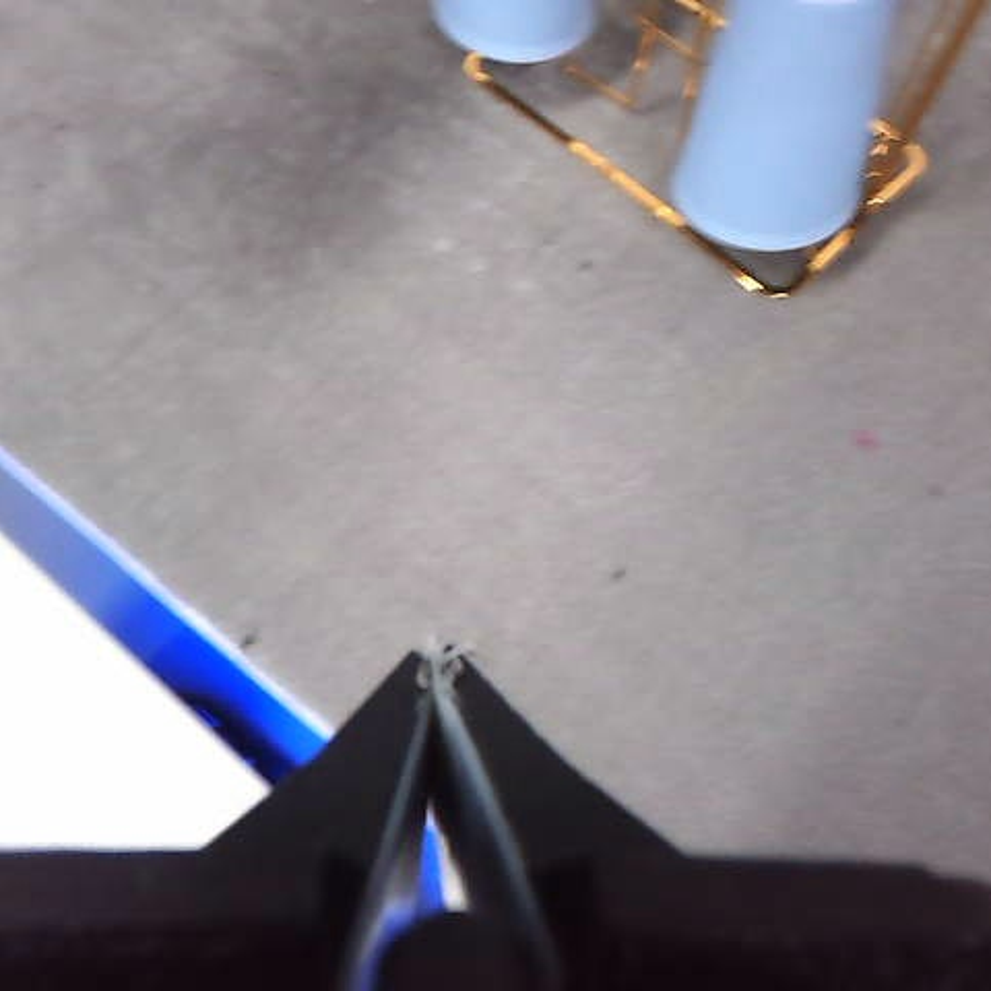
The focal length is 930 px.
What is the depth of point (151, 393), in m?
0.445
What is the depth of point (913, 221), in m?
0.478
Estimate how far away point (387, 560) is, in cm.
41.2
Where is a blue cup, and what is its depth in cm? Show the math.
Location: (769, 174)
Endpoints: (698, 99), (870, 135)
Apparent size = √((870 - 698)² + (135 - 99)²) = 176 px
True size ≈ 7.2 cm
Depth = focal length · true size / apparent size = 930 · 7.2 / 176 = 38.0 cm
